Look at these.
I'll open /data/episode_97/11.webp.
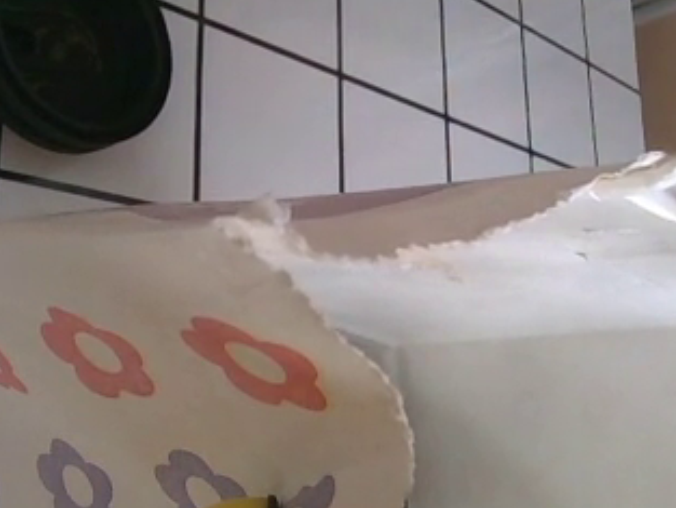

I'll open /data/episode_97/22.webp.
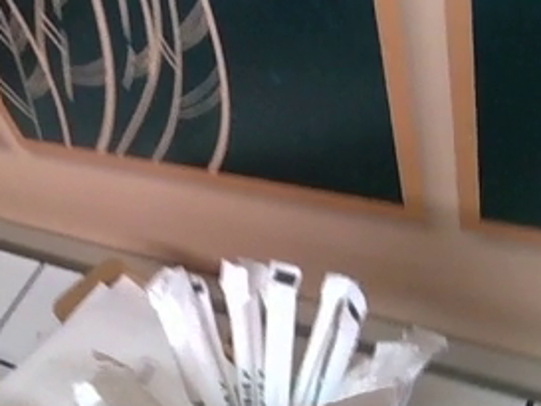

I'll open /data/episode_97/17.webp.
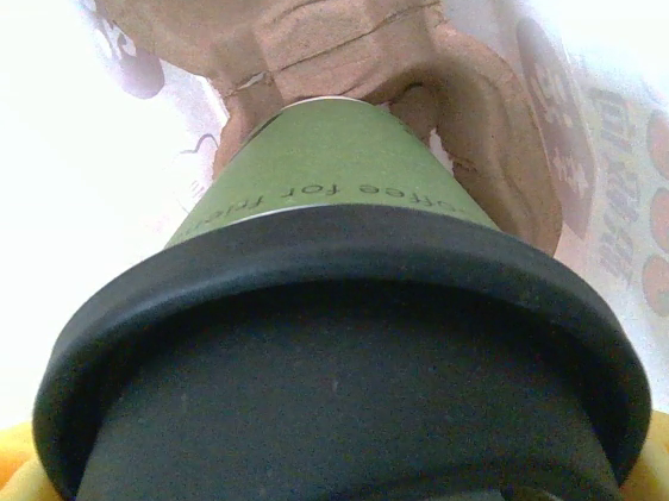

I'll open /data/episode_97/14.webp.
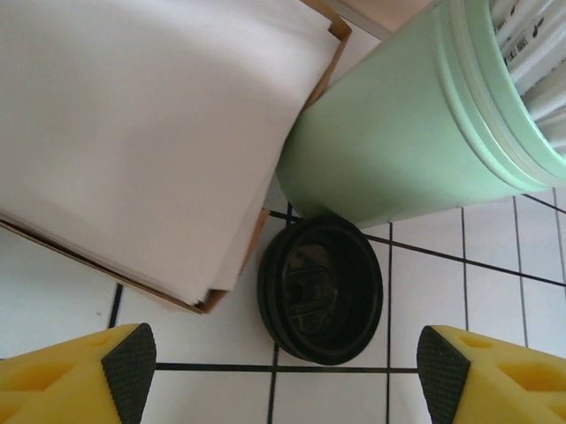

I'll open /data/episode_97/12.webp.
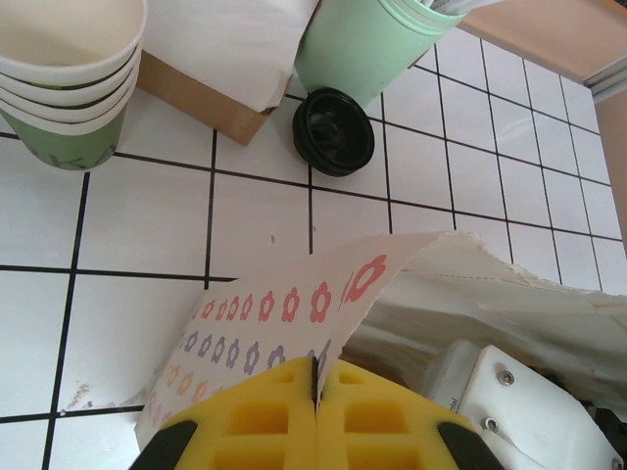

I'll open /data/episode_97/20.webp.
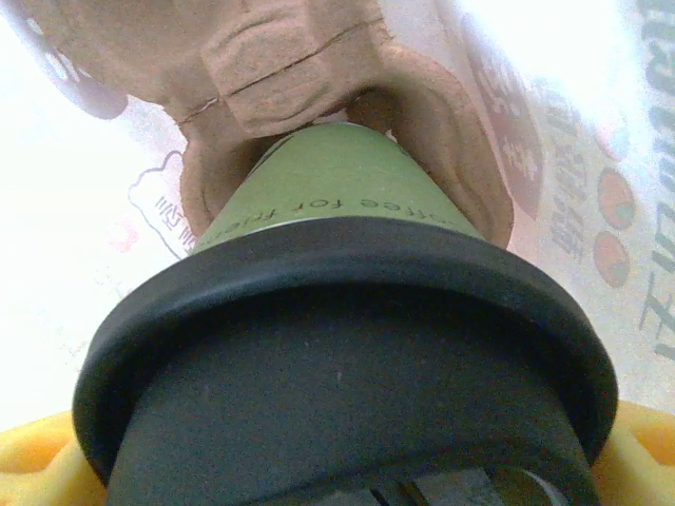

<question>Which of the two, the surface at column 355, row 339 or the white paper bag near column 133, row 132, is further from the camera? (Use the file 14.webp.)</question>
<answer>the surface at column 355, row 339</answer>
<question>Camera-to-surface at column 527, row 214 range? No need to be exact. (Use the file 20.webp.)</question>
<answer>21 cm</answer>
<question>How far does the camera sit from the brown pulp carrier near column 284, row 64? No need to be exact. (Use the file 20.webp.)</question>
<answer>13 cm</answer>
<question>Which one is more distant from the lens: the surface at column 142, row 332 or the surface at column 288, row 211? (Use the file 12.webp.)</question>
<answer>the surface at column 288, row 211</answer>
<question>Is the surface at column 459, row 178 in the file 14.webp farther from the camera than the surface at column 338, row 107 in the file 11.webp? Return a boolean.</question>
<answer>false</answer>
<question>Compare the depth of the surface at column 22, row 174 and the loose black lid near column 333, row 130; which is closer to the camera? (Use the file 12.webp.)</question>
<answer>the surface at column 22, row 174</answer>
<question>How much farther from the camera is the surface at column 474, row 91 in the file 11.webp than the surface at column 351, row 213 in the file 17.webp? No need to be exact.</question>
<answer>53 cm</answer>
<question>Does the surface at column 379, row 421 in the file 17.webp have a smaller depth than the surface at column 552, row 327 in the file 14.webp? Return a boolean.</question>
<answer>true</answer>
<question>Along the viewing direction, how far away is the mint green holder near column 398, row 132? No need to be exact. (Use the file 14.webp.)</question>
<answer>16 cm</answer>
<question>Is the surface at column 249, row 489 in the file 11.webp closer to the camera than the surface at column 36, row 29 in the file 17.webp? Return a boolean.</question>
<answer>true</answer>
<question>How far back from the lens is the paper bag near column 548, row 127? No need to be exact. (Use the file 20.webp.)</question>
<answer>19 cm</answer>
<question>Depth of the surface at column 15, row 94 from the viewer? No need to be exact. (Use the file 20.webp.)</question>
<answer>17 cm</answer>
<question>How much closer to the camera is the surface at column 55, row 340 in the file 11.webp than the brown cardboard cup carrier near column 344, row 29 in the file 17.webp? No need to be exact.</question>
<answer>4 cm</answer>
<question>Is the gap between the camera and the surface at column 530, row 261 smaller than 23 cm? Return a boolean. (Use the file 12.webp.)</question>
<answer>false</answer>
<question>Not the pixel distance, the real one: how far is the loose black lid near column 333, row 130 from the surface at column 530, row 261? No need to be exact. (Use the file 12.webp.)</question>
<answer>34 cm</answer>
